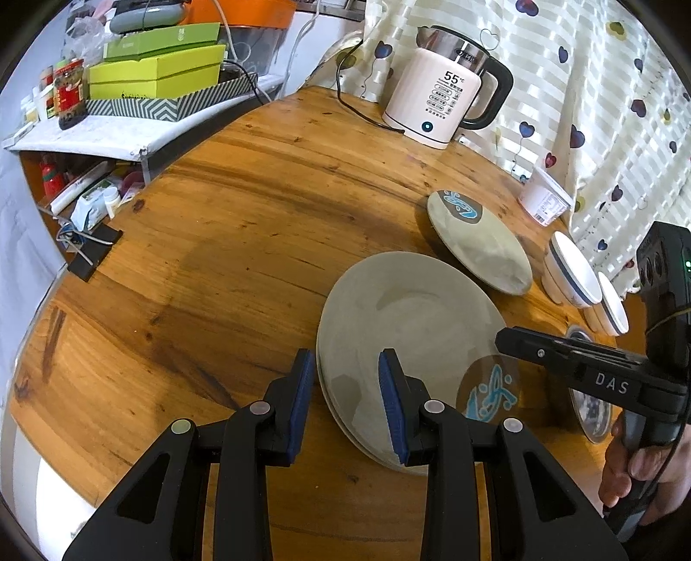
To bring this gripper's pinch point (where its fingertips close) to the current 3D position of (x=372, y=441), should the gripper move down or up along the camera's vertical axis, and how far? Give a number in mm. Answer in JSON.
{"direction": "down", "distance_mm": 34}

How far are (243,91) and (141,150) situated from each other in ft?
0.83

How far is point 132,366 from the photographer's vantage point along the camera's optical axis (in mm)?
111

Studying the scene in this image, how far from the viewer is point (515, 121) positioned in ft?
1.55

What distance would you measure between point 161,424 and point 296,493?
0.08 m

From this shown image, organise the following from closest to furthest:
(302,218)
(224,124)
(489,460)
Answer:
(489,460)
(302,218)
(224,124)

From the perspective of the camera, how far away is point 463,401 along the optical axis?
0.14m

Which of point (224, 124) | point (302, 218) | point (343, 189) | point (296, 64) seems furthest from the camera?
point (296, 64)

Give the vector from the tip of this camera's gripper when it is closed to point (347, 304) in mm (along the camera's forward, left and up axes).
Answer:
(11, -3, 27)

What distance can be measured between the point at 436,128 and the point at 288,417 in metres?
0.50

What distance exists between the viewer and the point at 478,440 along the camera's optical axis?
0.06 m

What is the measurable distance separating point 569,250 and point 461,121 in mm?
329

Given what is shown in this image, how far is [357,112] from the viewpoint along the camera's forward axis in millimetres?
396

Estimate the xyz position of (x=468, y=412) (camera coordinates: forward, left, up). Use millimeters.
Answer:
(138, -77, -76)

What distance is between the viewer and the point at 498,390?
0.472 ft

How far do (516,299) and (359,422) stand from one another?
0.23 m

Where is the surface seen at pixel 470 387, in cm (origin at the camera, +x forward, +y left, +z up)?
(14.6, -8.0, -6.2)

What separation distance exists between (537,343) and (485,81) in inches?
21.12

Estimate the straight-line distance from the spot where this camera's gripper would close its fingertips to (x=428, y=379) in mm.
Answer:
57

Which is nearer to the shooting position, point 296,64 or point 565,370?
point 565,370

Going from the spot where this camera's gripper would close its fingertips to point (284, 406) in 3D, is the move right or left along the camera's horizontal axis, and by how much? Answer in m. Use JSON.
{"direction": "left", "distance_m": 0.019}

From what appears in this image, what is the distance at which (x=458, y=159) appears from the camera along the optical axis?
1.468ft

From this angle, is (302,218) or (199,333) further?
(302,218)

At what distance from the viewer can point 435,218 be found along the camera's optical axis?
241 millimetres

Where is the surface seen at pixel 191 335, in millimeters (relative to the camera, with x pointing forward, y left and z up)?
(134, 88, -27)

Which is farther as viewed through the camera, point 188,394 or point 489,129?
point 489,129

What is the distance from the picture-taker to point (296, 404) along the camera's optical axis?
0.08 meters
